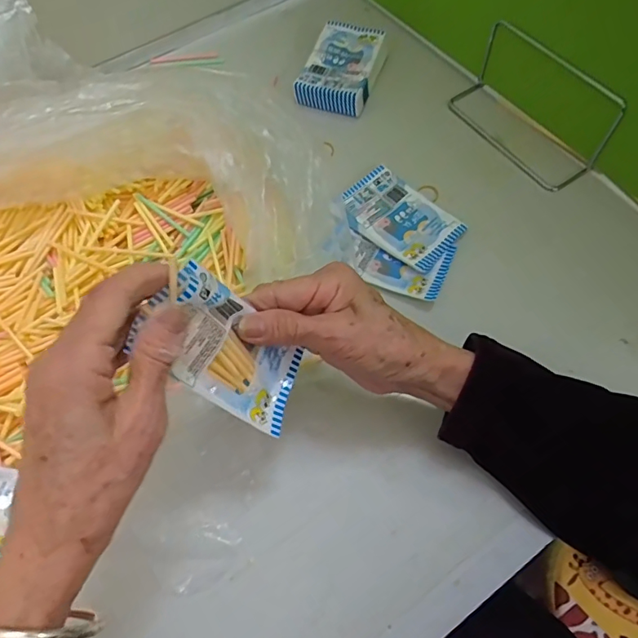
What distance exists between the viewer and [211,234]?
42.0 cm

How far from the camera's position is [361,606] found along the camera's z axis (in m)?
0.315

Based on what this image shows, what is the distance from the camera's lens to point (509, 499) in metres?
0.335

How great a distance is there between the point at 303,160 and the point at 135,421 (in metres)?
0.263

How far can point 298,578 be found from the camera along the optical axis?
32.4 centimetres

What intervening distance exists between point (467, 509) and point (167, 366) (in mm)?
230

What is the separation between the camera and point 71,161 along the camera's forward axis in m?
0.414

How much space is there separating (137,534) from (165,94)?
0.331m

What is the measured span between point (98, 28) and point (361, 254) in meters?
0.415

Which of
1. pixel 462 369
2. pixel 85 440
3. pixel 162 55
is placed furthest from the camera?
pixel 162 55

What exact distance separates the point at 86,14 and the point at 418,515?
2.040ft

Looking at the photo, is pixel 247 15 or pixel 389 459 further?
pixel 247 15

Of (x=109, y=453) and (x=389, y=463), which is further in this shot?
(x=389, y=463)

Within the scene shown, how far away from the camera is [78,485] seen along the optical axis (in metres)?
0.194

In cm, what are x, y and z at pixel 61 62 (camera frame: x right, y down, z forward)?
(-22.6, -22.5, 43.1)

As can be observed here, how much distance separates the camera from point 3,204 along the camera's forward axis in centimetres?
41.3

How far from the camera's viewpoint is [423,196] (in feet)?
1.473

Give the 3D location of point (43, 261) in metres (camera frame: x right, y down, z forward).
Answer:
(-0.226, -0.047, 0.403)

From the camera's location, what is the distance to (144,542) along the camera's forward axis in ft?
1.079

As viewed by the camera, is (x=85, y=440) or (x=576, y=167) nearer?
(x=85, y=440)

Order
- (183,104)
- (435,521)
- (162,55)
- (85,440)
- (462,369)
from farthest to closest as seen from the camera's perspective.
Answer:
1. (162,55)
2. (183,104)
3. (435,521)
4. (462,369)
5. (85,440)

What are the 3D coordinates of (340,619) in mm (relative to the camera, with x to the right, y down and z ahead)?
(14, 192, 313)

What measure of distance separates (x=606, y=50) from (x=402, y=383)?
31.1 centimetres
